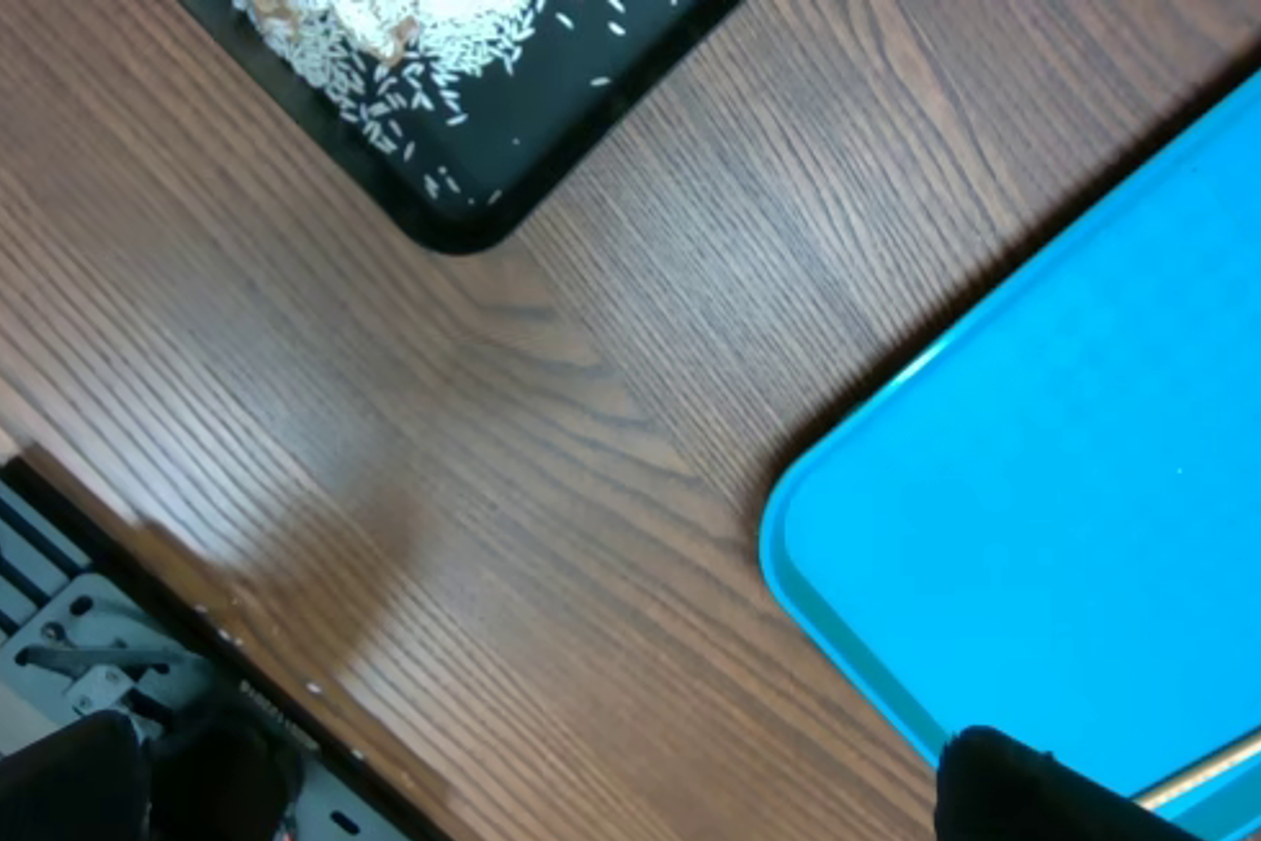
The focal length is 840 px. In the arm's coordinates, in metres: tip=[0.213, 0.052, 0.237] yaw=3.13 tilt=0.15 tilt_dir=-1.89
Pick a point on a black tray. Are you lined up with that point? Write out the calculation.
Black tray: pixel (490, 155)
Where the gripper would land: (518, 353)
Error right in the image ≈ -0.011 m
Error up in the image ≈ 0.075 m
Image right, in the arm's axes = (cos(yaw), sin(yaw)) = (cos(3.13), sin(3.13)) = (-1.000, 0.012)
Image up, in the arm's axes = (-sin(yaw), cos(yaw)) = (-0.012, -1.000)
Move = error right × image right + error up × image up = -0.011 × (-1.000, 0.012) + 0.075 × (-0.012, -1.000) = (0.010, -0.075) m
Goal = tip + move = (0.213, 0.052) + (0.010, -0.075) = (0.223, -0.023) m
Distance to move = √(0.010² + (-0.075)²) = 0.076 m
Lined up (within 0.02 m)? 0.076 ≥ 0.02, so no
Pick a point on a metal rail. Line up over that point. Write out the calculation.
Metal rail: pixel (57, 631)
Where the gripper would land: (518, 353)
Error right in the image ≈ -0.187 m
Error up in the image ≈ -0.107 m
Image right, in the arm's axes = (cos(yaw), sin(yaw)) = (cos(3.13), sin(3.13)) = (-1.000, 0.012)
Image up, in the arm's axes = (-sin(yaw), cos(yaw)) = (-0.012, -1.000)
Move = error right × image right + error up × image up = -0.187 × (-1.000, 0.012) + (-0.107) × (-0.012, -1.000) = (0.188, 0.105) m
Goal = tip + move = (0.213, 0.052) + (0.188, 0.105) = (0.401, 0.157) m
Distance to move = √(0.188² + 0.105²) = 0.215 m
Already lined up (within 0.02 m)? 0.215 ≥ 0.02, so no
